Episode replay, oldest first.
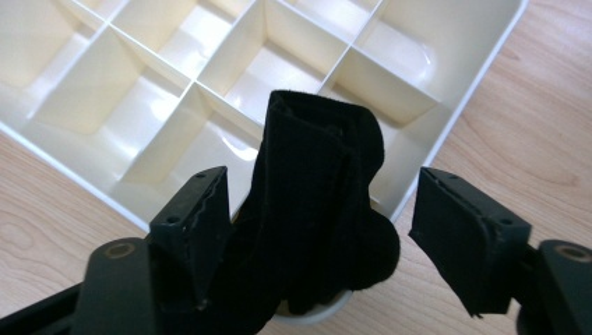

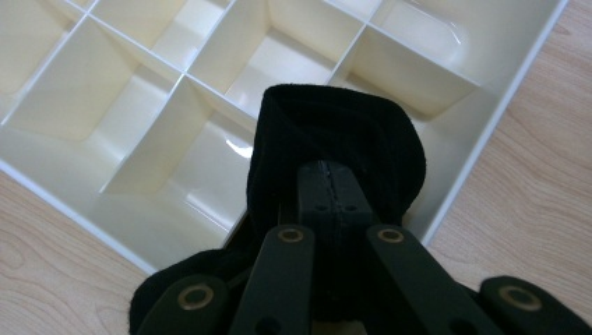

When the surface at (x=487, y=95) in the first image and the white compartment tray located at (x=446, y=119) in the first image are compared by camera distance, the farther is the surface at (x=487, y=95) in the first image.
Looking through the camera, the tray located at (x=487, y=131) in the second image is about 9.7 cm away.
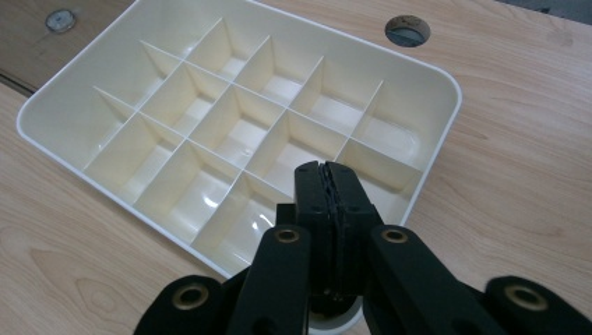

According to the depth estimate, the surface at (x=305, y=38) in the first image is 18.0 cm from the camera.
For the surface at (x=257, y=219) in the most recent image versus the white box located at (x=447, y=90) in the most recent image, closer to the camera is the white box located at (x=447, y=90) in the most recent image.
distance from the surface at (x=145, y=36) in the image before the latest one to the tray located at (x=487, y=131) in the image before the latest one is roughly 18.3 cm
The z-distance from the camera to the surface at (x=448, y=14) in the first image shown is 18.3 cm.
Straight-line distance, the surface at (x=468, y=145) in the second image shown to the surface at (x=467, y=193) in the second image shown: 8.3 cm.
